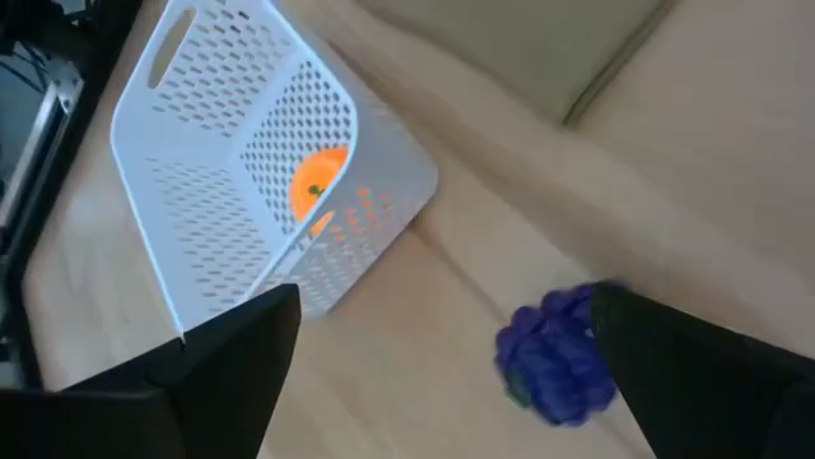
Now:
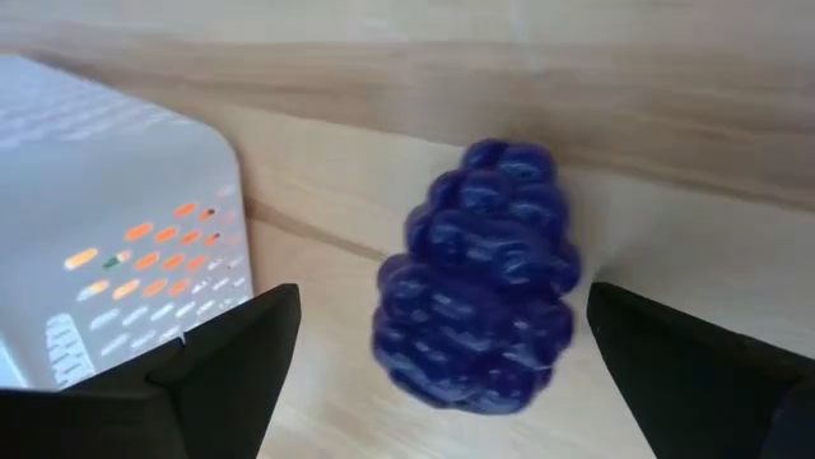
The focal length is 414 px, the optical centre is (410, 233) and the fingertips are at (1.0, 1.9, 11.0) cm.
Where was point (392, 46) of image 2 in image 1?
[585, 203]
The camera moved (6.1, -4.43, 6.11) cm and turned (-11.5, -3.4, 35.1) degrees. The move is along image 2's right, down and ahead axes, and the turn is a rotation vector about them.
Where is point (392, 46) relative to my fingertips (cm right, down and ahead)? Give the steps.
Match in image 1: (585, 203)
Lens distortion: small
Corrected for the turn = (585, 203) rotated by (11.5, 3.4, -35.1) degrees = (545, 7)
Parallax in x = 545 − 392 = 153 px
Pixels from centre = 545 − 410 = 135 px
Depth = (focal length × move right − pixels from centre × move ahead) ÷ parallax = (414 × 6.1 − 135 × 6.11) ÷ 153 = (2525.4 − 824.85) ÷ 153 = 1700.55 ÷ 153 = 11.1 cm
Right of the camera = (x − centre x) × depth ÷ focal length = (392 − 410) × 11.1 ÷ 414 = -0.5 cm
Down from the camera = (y − centre y) × depth ÷ focal length = (46 − 233) × 11.1 ÷ 414 = -5.0 cm
Offset = (right, down, depth) − fingertips = (-0.5, -5.0, 11.1) − (1.0, 1.9, 11.0) = (-1.5, -6.9, 0.1) cm
Between the fingers? no
